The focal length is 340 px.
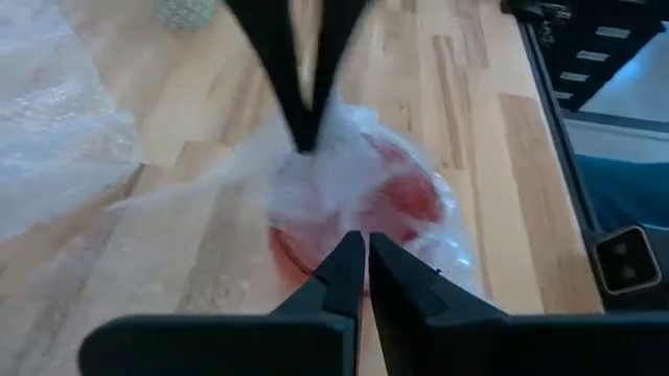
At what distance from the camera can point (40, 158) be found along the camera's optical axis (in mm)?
289

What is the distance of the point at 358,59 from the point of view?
0.394 m

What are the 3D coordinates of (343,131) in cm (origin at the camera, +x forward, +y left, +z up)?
(16.1, -0.3, 2.9)

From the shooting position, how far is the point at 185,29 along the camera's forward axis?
0.396 meters

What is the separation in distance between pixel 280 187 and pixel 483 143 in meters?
0.252

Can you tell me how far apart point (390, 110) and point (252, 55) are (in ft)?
0.562

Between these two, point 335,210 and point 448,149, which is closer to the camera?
point 335,210

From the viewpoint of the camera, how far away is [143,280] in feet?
0.812

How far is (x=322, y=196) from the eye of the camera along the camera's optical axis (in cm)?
16.3

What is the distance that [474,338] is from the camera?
0.041 metres

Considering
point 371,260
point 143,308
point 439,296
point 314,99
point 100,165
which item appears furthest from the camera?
point 100,165

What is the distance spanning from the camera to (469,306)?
6.1 centimetres

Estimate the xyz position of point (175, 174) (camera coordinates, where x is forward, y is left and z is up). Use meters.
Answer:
(0.296, 0.142, 0.015)

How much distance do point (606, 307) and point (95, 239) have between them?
1.321 ft

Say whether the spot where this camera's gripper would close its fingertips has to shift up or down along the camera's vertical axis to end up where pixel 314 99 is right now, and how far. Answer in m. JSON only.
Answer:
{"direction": "up", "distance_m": 0.059}

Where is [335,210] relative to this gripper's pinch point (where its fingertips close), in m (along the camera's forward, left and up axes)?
(0.052, 0.011, 0.010)

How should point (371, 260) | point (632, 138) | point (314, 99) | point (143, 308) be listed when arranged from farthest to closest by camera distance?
point (632, 138) → point (143, 308) → point (314, 99) → point (371, 260)

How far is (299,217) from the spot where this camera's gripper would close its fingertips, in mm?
64

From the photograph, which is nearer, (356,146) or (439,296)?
(439,296)

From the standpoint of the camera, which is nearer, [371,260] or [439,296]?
[439,296]

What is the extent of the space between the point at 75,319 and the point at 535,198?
38.3 cm

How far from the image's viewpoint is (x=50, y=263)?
0.807 ft

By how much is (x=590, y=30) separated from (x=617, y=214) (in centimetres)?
30.3

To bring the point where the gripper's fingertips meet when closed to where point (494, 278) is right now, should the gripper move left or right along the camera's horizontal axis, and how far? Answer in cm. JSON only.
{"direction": "right", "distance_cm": 11.7}

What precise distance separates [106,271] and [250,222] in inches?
4.30

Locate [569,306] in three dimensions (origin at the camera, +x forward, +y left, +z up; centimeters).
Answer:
(26.6, -18.4, -9.2)

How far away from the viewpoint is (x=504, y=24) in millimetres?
460
